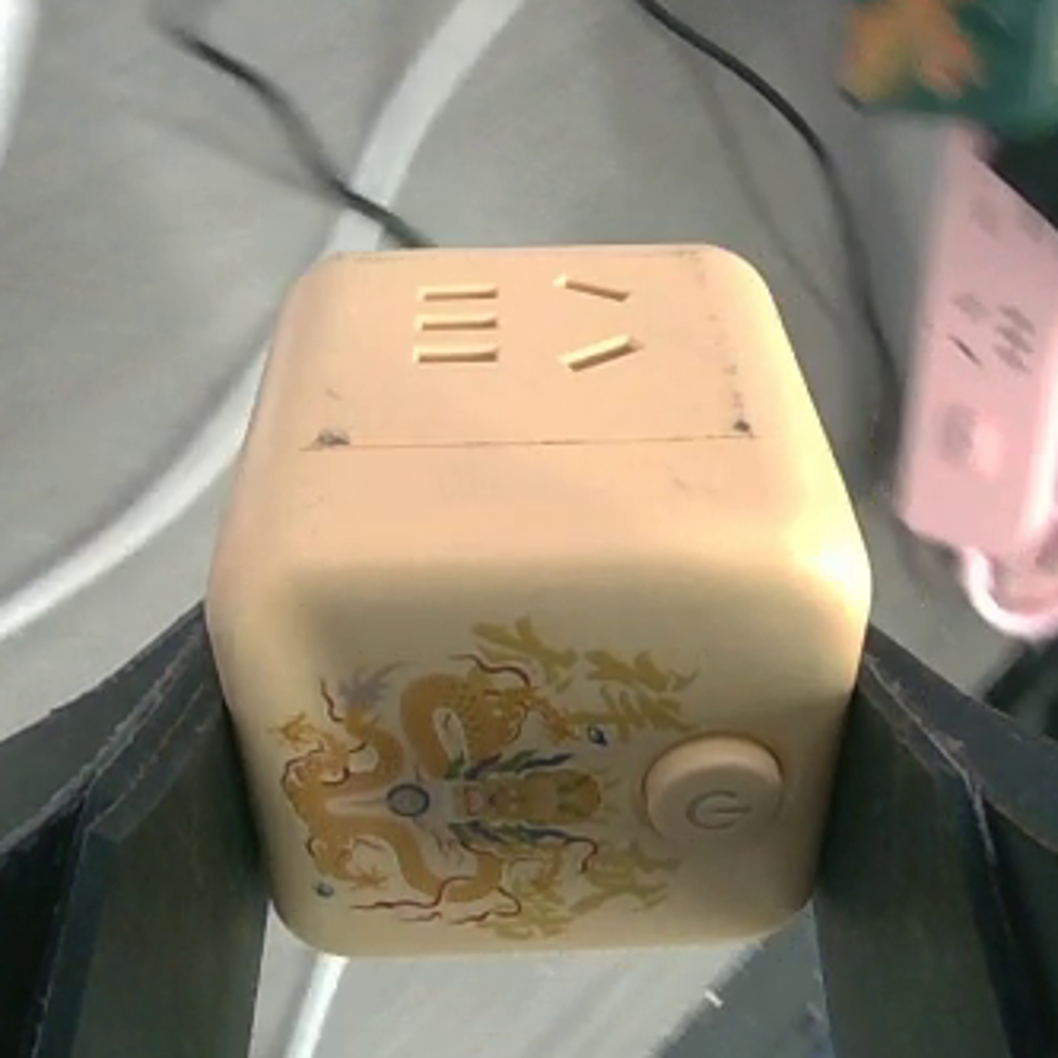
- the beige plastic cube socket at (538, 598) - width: 0.055 m
